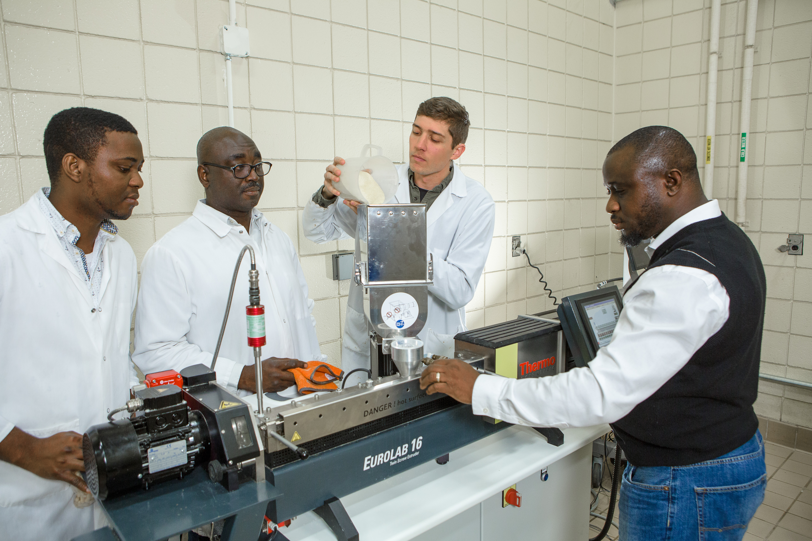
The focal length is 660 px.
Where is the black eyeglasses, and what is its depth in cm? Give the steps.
Pixel: (246, 169)
Endpoints: (200, 164), (270, 169)
Apparent size = √((270 − 200)² + (169 − 164)²) = 70 px
Physical size ≈ 21.9 cm
Depth = focal length × physical size / apparent size = 660 × 21.9 / 70 = 206.5 cm
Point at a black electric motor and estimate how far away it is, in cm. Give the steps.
Pixel: (173, 437)
Endpoints: (85, 460), (249, 419)
Apparent size = √((249 − 85)² + (460 − 419)²) = 169 px
Physical size ≈ 35.9 cm
Depth = focal length × physical size / apparent size = 660 × 35.9 / 169 = 140.2 cm
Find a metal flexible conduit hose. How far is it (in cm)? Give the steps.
Pixel: (231, 296)
Endpoints: (210, 367), (249, 246)
Apparent size = √((249 − 210)² + (367 − 246)²) = 127 px
Physical size ≈ 31.8 cm
Depth = focal length × physical size / apparent size = 660 × 31.8 / 127 = 165.3 cm
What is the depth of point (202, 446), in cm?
144.0
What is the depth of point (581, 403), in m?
1.571
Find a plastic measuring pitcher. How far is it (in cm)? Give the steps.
Pixel: (368, 178)
Endpoints: (336, 184), (397, 173)
Apparent size = √((397 − 336)² + (184 − 173)²) = 62 px
Physical size ≈ 18.7 cm
Depth = focal length × physical size / apparent size = 660 × 18.7 / 62 = 199.1 cm
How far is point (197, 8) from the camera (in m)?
2.395
